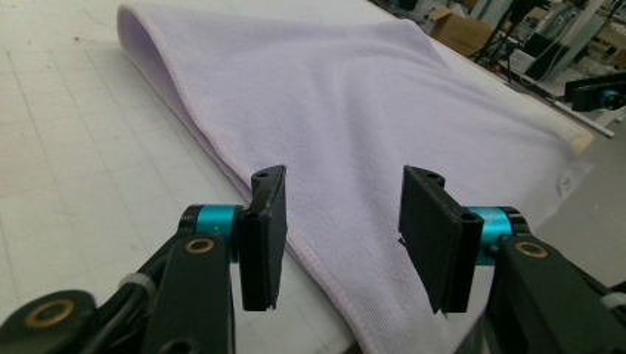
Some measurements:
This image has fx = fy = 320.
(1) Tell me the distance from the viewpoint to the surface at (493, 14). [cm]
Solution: That's 313.1 centimeters.
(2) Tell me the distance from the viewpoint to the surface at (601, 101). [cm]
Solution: That's 32.3 centimeters.
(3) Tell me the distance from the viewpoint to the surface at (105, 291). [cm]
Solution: That's 11.3 centimeters.
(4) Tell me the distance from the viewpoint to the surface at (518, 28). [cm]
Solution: That's 296.7 centimeters.
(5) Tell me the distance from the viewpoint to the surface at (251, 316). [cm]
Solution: That's 12.2 centimeters.
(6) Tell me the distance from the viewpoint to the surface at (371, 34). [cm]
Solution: That's 39.8 centimeters.
